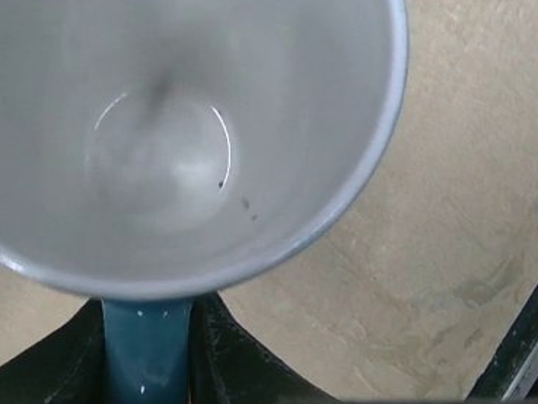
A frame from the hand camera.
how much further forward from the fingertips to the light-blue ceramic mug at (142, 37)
1.9 inches ahead.
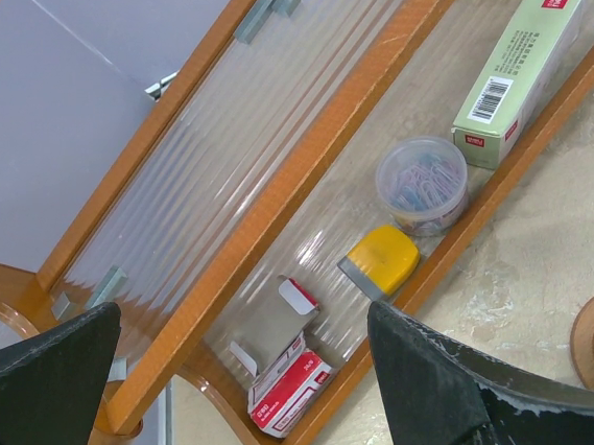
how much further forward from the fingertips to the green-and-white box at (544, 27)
7.7 inches ahead.
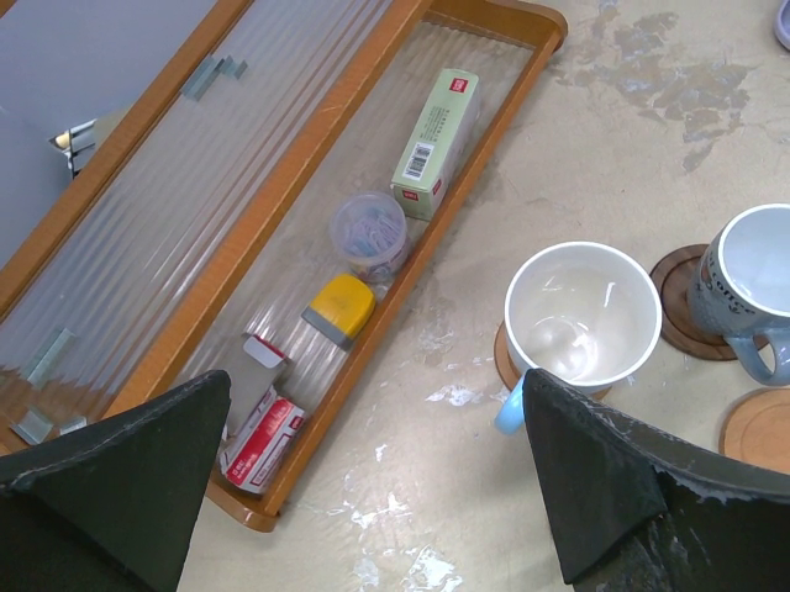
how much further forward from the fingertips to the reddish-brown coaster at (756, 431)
2.6 inches ahead.
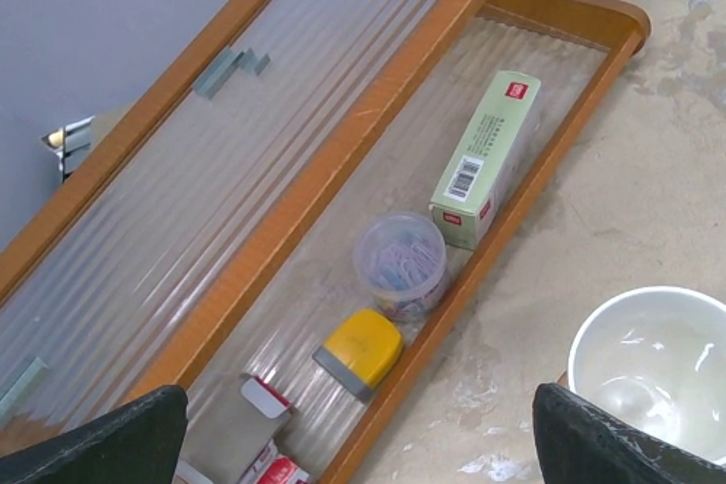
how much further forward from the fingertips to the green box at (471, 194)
8.4 inches ahead.
